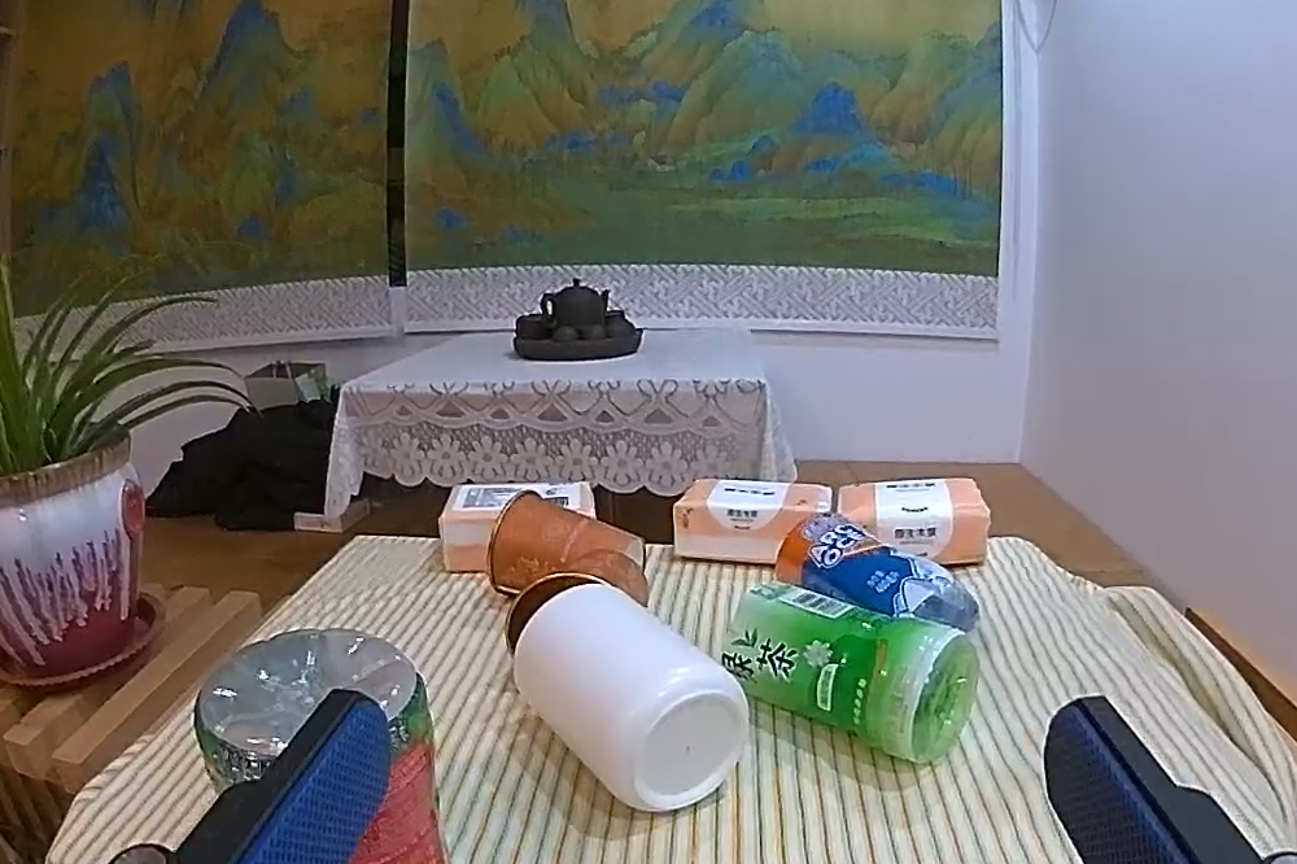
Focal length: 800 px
A hand reaching in from which edge of the photo is more likely to knock the toppled green tea bottle at pixel (855,667), right or left?
A: left B: right
B: right

Which side of the white cup, left or right from the camera's view, is nearer to the toppled green tea bottle at pixel (855,667) for a hand to reach in?
A: right B: left
A: right

